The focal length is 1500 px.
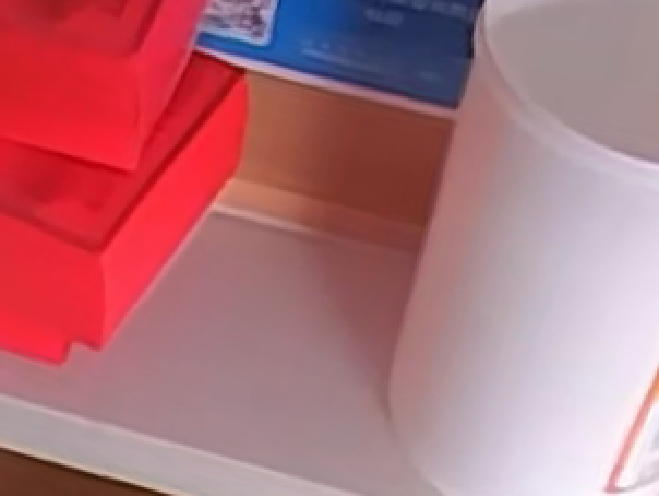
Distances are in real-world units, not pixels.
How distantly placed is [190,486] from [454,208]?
187 mm

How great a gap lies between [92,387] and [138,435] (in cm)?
3.4

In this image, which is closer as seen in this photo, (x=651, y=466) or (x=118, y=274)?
(x=118, y=274)

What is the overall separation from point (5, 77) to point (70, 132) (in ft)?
0.10

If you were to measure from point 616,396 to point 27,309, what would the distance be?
22.5 cm

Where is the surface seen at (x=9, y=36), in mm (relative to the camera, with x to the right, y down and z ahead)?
(-113, -75, 521)

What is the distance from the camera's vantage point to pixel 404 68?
0.65m

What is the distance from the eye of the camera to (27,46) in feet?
1.72

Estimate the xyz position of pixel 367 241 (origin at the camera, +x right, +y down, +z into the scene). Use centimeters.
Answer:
(1.8, -0.3, 72.8)

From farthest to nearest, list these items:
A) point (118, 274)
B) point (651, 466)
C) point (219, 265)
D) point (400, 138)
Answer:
point (219, 265), point (400, 138), point (651, 466), point (118, 274)

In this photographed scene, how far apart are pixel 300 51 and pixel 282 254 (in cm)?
13.0

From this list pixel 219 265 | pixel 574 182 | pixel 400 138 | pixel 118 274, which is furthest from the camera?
pixel 219 265

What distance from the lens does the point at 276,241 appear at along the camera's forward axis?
0.74 metres

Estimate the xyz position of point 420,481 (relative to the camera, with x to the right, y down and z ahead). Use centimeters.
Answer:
(3.7, 9.8, 64.0)

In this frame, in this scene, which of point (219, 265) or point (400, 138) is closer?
point (400, 138)

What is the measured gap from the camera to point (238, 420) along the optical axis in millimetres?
665

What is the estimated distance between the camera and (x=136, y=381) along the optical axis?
26.45 inches

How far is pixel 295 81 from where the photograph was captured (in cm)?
66.2

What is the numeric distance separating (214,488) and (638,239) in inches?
9.30

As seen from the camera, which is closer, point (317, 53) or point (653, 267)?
point (653, 267)

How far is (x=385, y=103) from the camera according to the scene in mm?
662

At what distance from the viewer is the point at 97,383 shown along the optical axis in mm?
663

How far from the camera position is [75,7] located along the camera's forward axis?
0.53m
